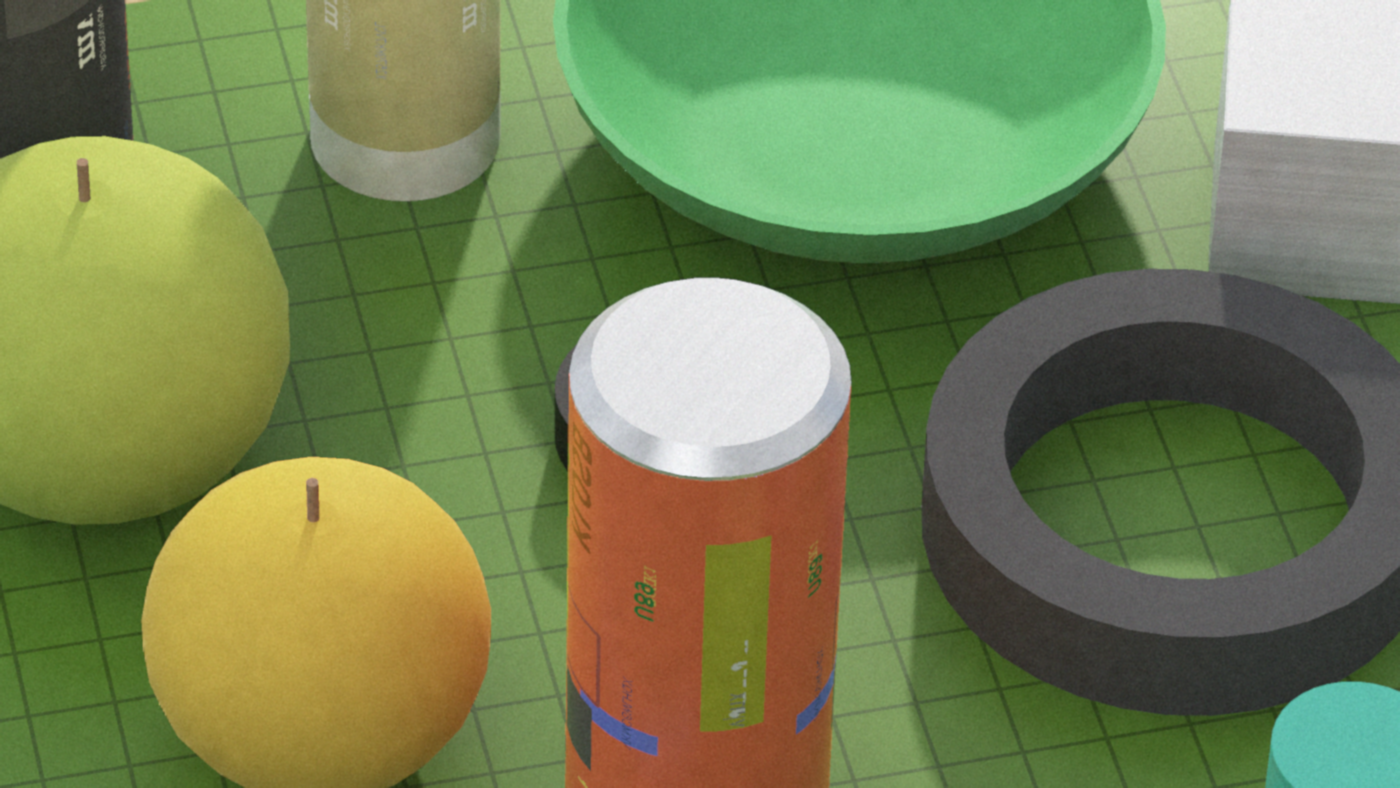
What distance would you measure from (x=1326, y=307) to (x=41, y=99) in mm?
280

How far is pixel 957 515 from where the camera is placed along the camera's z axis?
1300 millimetres

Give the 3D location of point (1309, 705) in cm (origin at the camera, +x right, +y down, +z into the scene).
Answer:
(10.4, 5.3, 106.7)

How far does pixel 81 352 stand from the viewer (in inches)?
50.09

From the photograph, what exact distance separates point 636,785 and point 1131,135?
228mm

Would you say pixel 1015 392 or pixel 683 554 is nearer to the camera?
pixel 683 554

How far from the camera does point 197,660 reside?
1.235 m

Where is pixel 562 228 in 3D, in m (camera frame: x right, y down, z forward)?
(-0.031, -0.037, 1.393)

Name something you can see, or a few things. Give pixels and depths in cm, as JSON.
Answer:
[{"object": "bowl", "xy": [862, 112], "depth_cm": 141.6}]

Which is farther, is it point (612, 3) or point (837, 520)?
point (612, 3)

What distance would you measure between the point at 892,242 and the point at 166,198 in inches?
6.41

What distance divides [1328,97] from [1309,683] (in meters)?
0.139

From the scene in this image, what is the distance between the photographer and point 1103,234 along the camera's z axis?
1.395 m

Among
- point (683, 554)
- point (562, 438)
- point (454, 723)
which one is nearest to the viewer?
point (683, 554)

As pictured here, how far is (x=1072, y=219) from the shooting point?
139.9 cm

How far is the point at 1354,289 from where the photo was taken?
1380 millimetres

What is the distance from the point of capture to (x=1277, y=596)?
128.5 cm

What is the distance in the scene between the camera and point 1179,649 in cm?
128.0
